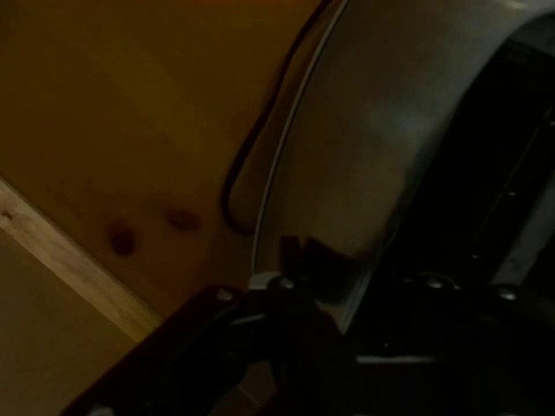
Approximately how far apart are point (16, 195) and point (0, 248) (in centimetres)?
6.1

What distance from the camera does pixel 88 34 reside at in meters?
0.29

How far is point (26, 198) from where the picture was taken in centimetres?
32.5

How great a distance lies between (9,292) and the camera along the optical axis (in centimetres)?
25.9

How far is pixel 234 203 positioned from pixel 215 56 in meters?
0.11

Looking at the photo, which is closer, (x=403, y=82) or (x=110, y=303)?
(x=403, y=82)

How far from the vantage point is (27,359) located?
0.24 m

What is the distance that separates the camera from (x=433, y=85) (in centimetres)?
13.6

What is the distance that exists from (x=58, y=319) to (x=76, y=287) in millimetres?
34

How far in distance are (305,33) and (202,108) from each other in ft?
0.29

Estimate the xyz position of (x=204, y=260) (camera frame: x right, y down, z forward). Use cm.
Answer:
(-6.0, 4.3, 34.3)

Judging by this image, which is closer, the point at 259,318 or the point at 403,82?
the point at 259,318

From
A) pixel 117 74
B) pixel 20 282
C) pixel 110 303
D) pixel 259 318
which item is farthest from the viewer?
pixel 110 303

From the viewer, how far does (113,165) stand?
0.32 meters

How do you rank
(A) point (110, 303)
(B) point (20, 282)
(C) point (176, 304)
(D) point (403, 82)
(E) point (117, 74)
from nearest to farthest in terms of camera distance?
1. (D) point (403, 82)
2. (B) point (20, 282)
3. (E) point (117, 74)
4. (A) point (110, 303)
5. (C) point (176, 304)

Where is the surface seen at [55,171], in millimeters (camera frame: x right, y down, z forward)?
(-169, -28, 318)

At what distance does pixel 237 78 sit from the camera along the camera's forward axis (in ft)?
0.97

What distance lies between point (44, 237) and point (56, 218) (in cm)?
2.1

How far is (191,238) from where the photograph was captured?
13.26 inches

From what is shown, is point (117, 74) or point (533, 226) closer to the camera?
point (533, 226)

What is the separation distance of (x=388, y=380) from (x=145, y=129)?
0.27 metres

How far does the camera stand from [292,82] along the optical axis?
0.975 ft

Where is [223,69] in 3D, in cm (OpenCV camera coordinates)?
(-3.8, -9.7, 29.5)
